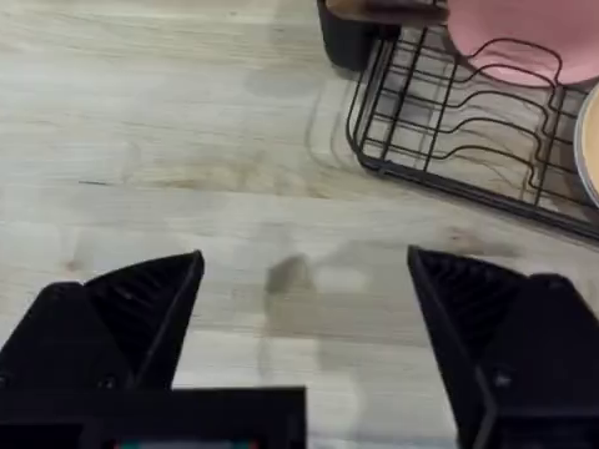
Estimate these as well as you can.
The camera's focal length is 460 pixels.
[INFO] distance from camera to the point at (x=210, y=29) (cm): 48
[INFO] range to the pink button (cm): Not in frame
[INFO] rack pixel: (x=457, y=137)
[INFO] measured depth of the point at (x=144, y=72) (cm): 48
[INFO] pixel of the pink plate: (x=569, y=36)
